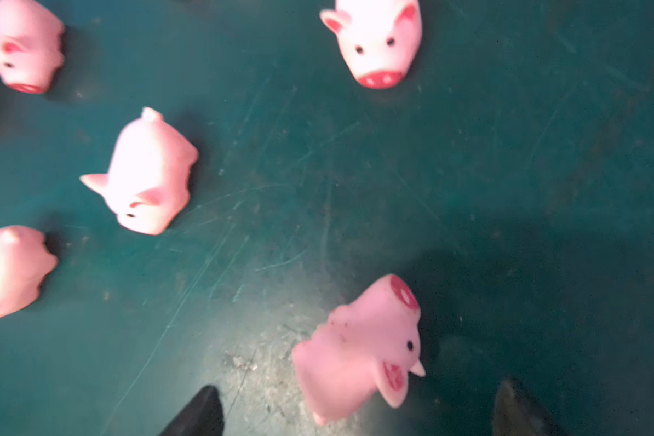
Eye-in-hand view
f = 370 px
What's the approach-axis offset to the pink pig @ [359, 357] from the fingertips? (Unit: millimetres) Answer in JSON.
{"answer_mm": 14}
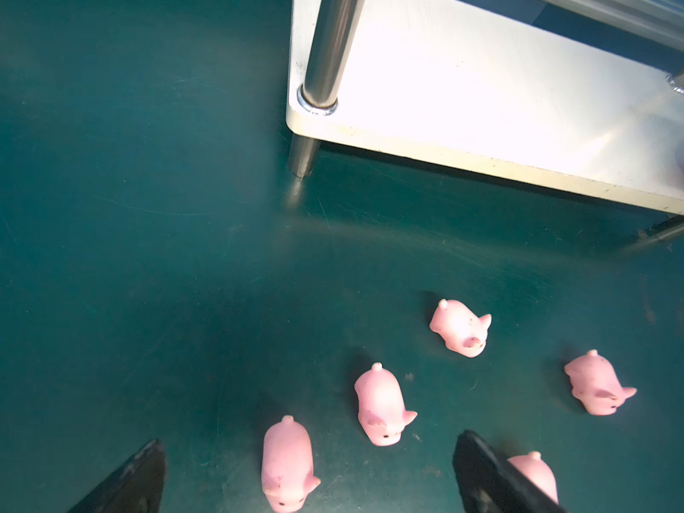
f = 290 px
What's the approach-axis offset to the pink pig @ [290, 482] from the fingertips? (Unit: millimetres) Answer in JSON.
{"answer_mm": 36}
